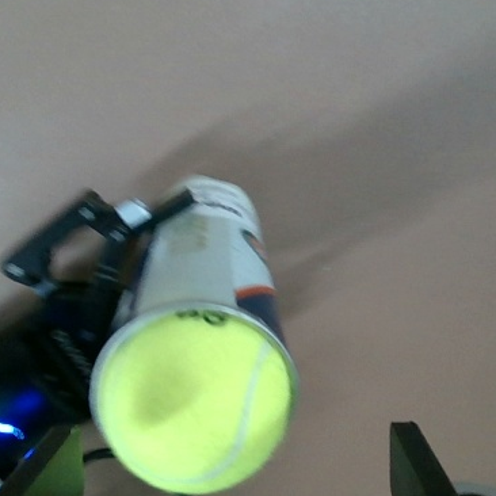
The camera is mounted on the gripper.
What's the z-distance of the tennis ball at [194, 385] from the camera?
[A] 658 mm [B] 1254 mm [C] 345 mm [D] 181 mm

[D]

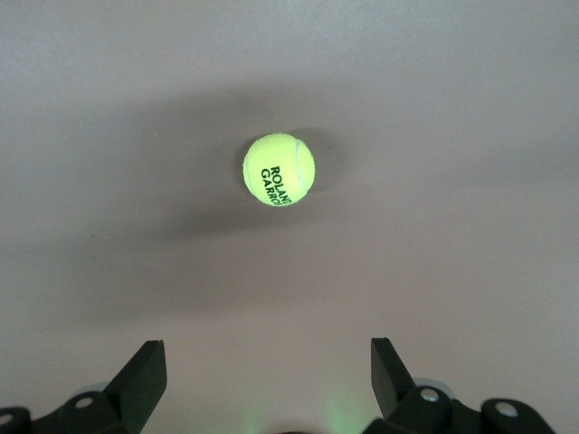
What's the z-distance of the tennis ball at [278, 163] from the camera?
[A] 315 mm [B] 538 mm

[A]

